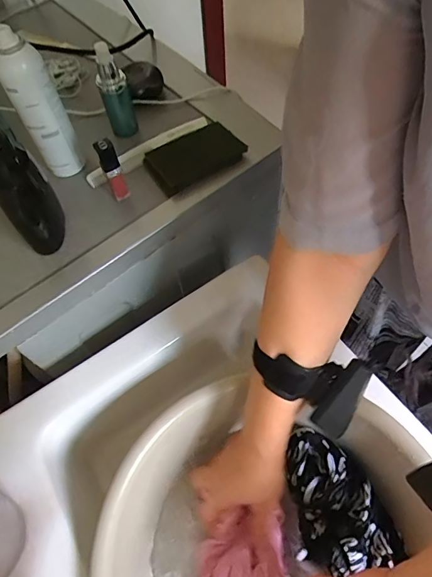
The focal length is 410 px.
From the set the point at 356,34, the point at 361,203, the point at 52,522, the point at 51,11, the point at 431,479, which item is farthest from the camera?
the point at 51,11

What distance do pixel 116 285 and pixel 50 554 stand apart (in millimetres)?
270

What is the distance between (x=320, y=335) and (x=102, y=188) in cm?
31.9

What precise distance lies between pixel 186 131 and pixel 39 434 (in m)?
0.402

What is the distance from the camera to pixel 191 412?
1.426ft

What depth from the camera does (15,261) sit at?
457 millimetres

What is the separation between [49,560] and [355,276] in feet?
1.217

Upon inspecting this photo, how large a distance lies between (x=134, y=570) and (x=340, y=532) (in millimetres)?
213

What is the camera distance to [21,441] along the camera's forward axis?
0.441 meters

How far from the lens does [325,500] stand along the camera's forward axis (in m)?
0.423

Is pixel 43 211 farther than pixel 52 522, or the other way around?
pixel 43 211

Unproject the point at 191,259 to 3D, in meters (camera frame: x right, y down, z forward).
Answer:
(-0.033, -0.039, 0.564)

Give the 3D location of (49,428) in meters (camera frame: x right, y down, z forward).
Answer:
(-0.181, 0.152, 0.448)

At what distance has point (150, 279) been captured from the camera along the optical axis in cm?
52.5

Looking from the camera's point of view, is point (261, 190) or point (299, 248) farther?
point (261, 190)

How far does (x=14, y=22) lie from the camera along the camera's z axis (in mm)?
677

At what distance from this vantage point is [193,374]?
55.5 cm

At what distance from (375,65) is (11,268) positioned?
40.0cm

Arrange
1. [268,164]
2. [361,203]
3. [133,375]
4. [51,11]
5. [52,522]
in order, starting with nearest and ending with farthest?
[361,203] → [52,522] → [133,375] → [268,164] → [51,11]

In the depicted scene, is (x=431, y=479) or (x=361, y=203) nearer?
(x=361, y=203)

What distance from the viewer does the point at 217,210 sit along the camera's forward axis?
1.713 feet

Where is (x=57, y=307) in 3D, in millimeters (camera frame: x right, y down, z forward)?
(-169, 20, 440)

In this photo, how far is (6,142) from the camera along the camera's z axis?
1.239 feet
